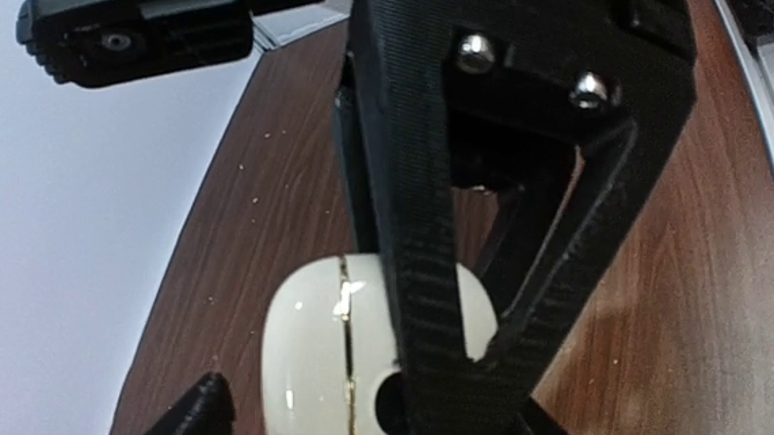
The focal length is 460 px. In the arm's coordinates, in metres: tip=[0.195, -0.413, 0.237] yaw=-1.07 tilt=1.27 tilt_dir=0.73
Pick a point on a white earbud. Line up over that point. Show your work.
White earbud: pixel (332, 403)
Where the gripper would land: (356, 399)
Offset right in the image ≈ 0.013 m, ignoring height (the point only appears left of the landing spot because of the viewpoint)
Offset up in the image ≈ -0.007 m
Image right, in the arm's axes = (cos(yaw), sin(yaw)) = (cos(-1.07), sin(-1.07)) = (0.480, -0.877)
Image up, in the arm's axes = (-sin(yaw), cos(yaw)) = (0.877, 0.480)
Move = offset right · image right + offset up · image up = 0.013 · (0.480, -0.877) + (-0.007) · (0.877, 0.480) = (0.000, -0.015) m
Goal = tip + move = (0.195, -0.413) + (0.000, -0.015) = (0.195, -0.428) m
Length of the move = √(0.000² + (-0.015)²) = 0.015 m
Lined up before moving (within 0.02 m)? 0.015 < 0.02, so yes
